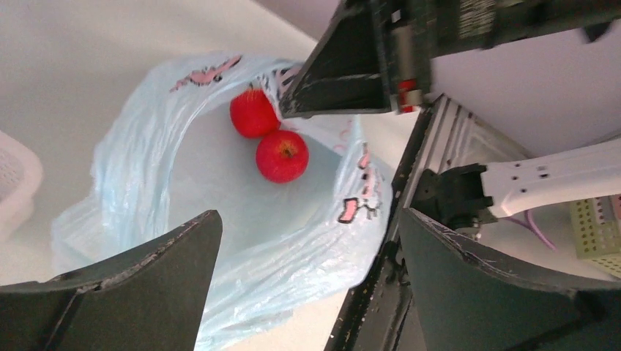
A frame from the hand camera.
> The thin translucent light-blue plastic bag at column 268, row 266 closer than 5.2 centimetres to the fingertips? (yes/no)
no
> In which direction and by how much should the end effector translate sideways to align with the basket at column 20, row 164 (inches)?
About 11 inches left, I think.
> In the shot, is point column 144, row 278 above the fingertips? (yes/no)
No.
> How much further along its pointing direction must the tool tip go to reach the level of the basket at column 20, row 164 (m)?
Looks like 0.12 metres.
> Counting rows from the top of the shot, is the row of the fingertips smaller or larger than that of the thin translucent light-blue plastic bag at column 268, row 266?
The row number is smaller for the fingertips.
